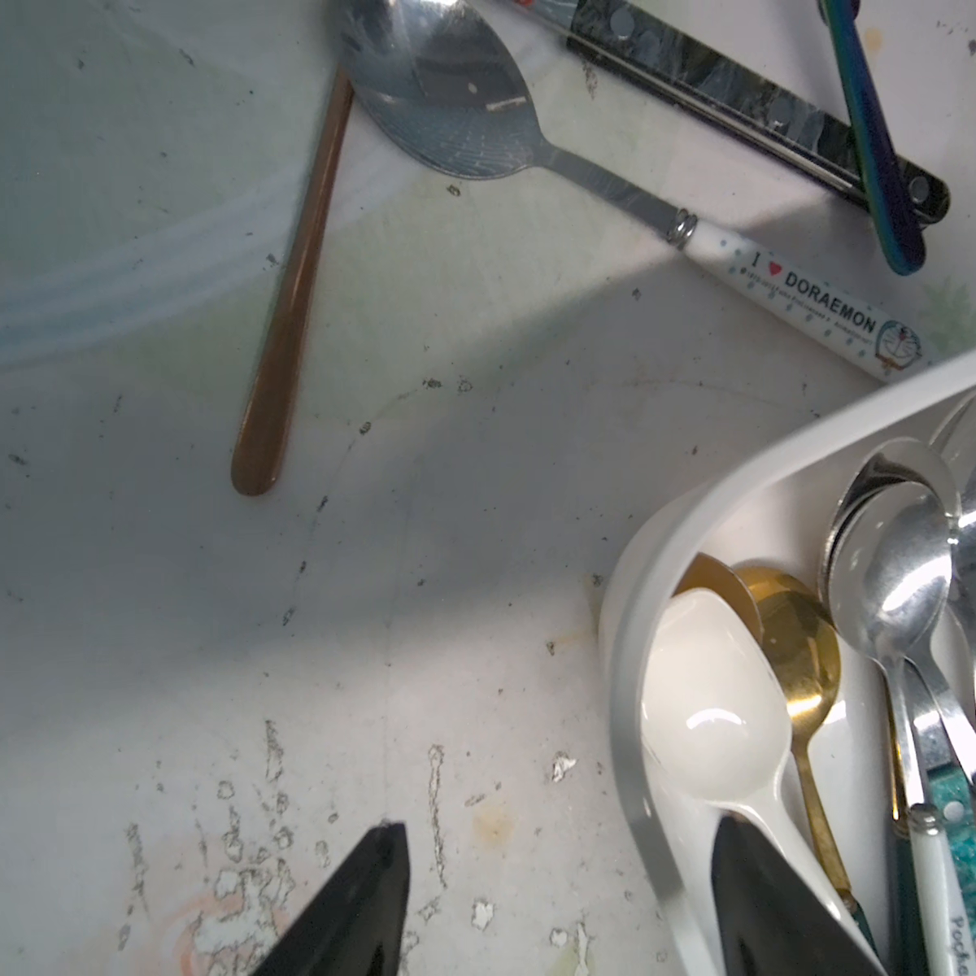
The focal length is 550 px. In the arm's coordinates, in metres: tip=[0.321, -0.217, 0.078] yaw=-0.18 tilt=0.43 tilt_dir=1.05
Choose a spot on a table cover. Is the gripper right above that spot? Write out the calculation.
Table cover: pixel (50, 633)
Spot straight below the gripper: (532, 675)
Offset right in the image ~ -0.125 m
Offset up in the image ~ 0.018 m
Image right, in the arm's axes = (cos(yaw), sin(yaw)) = (cos(-0.18), sin(-0.18)) = (0.984, -0.179)
Image up, in the arm's axes = (-sin(yaw), cos(yaw)) = (0.179, 0.984)
Move = offset right * image right + offset up * image up = -0.125 * (0.984, -0.179) + 0.018 * (0.179, 0.984) = (-0.120, 0.040) m
Target = tip + move = (0.321, -0.217) + (-0.120, 0.040) = (0.201, -0.177) m
Length of the move = sqrt((-0.120)**2 + 0.040**2) = 0.126 m
Lined up (within 0.02 m)? 0.126 >= 0.02, so no
